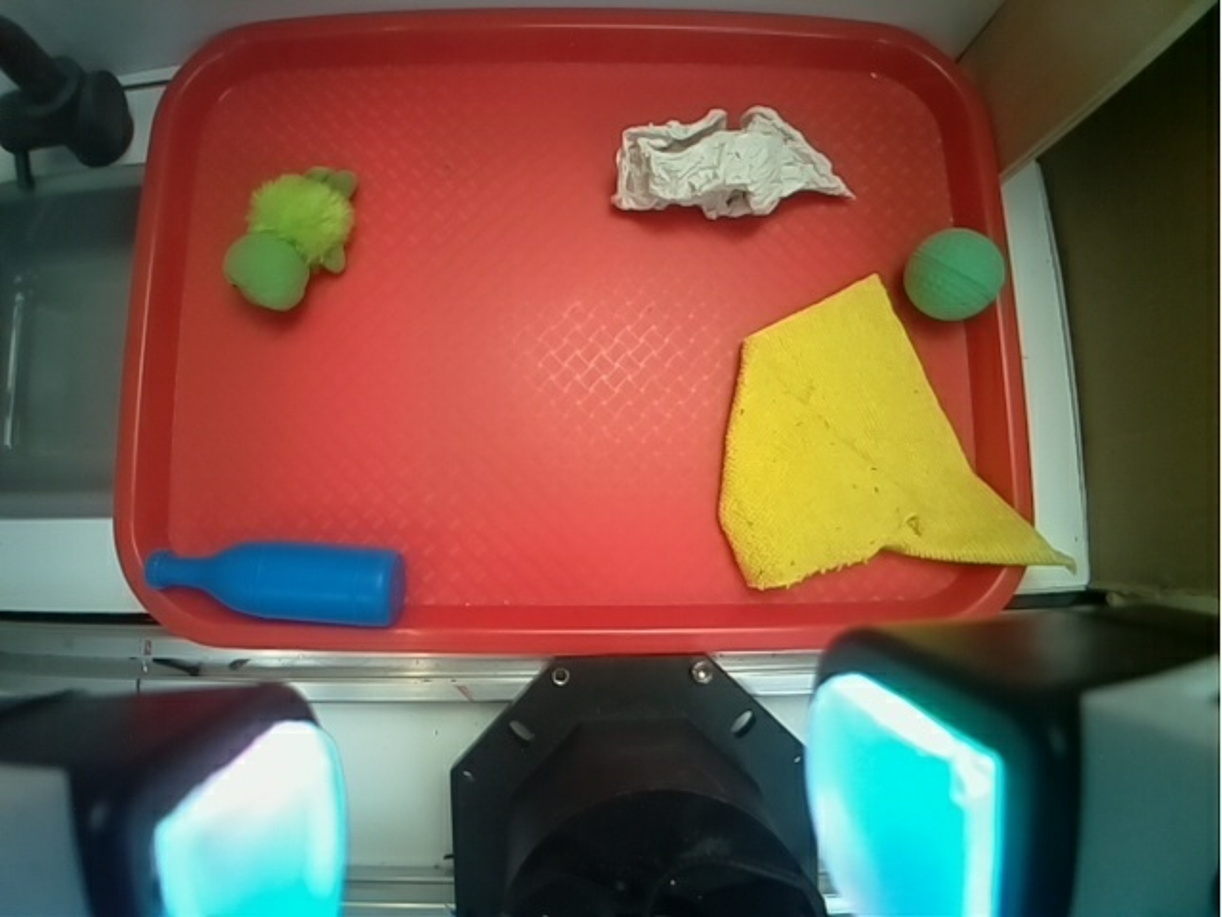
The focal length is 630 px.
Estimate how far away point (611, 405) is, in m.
0.296
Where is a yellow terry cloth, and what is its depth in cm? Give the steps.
Pixel: (841, 449)
Endpoints: (740, 570), (951, 425)
Span in the image = sqrt((951 - 740)**2 + (570 - 425)**2) = 256 px
True span ~ 12.3 cm
Depth = focal length * true span / span in the image = 630 * 12.3 / 256 = 30.3 cm
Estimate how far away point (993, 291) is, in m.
0.276
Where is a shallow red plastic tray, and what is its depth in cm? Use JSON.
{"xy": [535, 478], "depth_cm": 29.3}
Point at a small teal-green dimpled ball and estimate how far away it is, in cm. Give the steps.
Pixel: (953, 276)
Endpoints: (904, 275), (1005, 275)
Span in the image = 1005 - 904 = 101 px
True span ~ 4.4 cm
Depth = focal length * true span / span in the image = 630 * 4.4 / 101 = 27.4 cm
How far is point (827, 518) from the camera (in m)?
0.287
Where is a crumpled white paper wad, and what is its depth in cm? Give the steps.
Pixel: (720, 163)
Endpoints: (617, 171), (823, 156)
Span in the image = sqrt((823 - 617)**2 + (171 - 156)**2) = 207 px
True span ~ 10.2 cm
Depth = focal length * true span / span in the image = 630 * 10.2 / 207 = 31.0 cm
